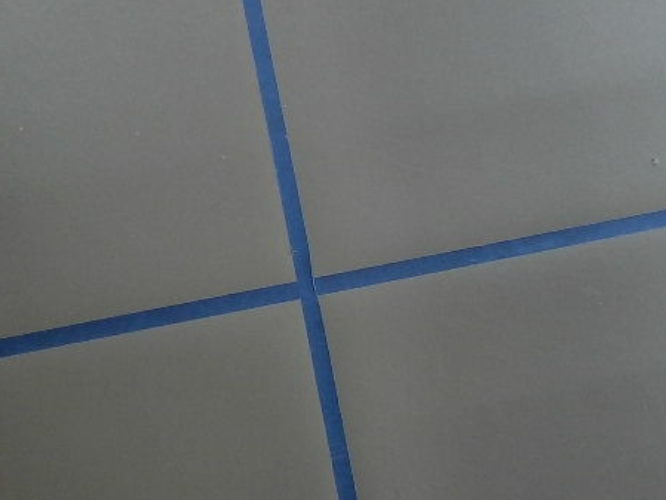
- Quick one: depth of the point at [192, 477]?
- That's 14.6 inches.
- What depth does the camera see the point at [285, 355] at?
- Roughly 14.8 inches from the viewpoint.
- Depth of the point at [315, 481] from the viewer?
- 14.6 inches or so.
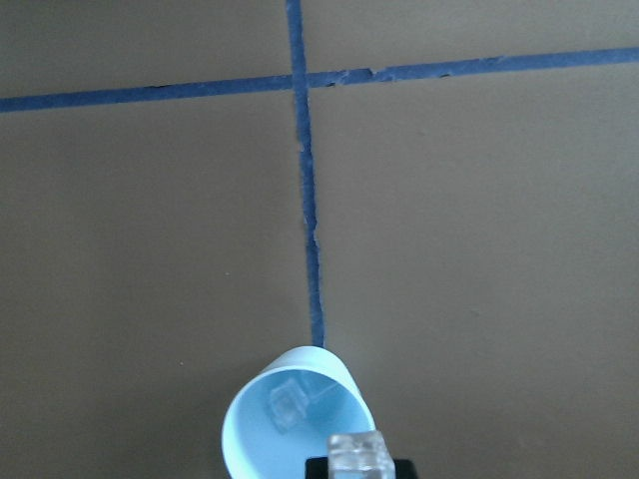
- Quick one: depth of the point at [27, 413]?
- That's 12.6 inches.
- What depth does the camera see the point at [335, 136] at?
- Roughly 12.2 inches from the viewpoint.
- Depth of the point at [287, 414] from the viewer?
- 12.1 inches or so.
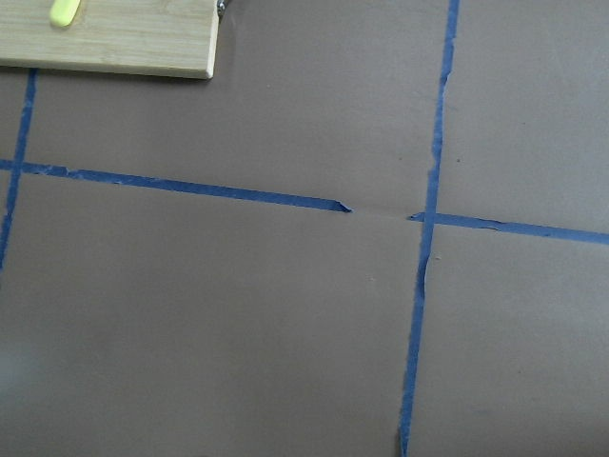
- Quick one: depth of the point at [522, 104]?
- That's 16.6 inches.
- What depth does the camera see the point at [88, 437] at?
- Roughly 15.6 inches from the viewpoint.
- Depth of the point at [522, 156] from the viewer?
- 16.5 inches or so.
